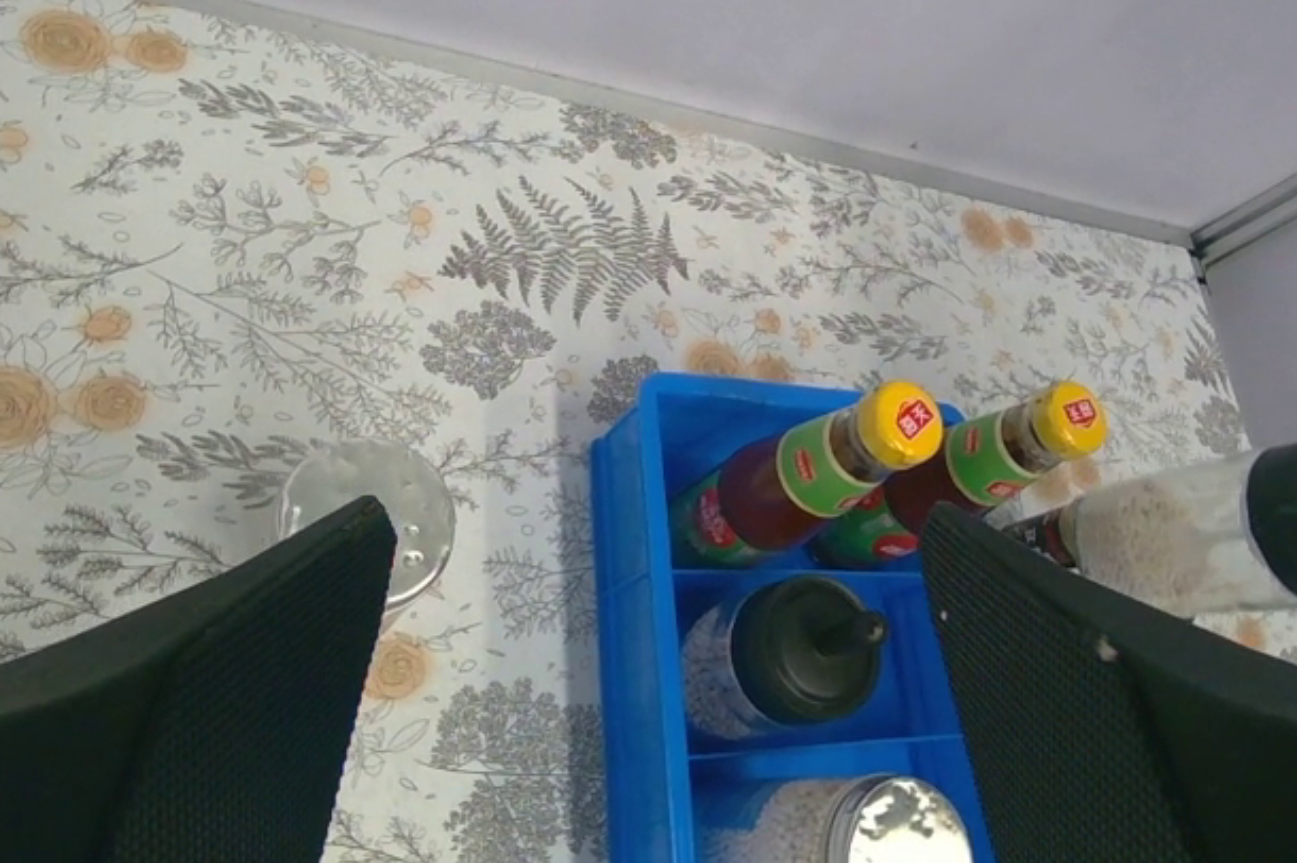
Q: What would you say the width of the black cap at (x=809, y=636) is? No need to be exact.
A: 6 centimeters
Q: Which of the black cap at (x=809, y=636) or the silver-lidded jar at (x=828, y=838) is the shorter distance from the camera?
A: The silver-lidded jar
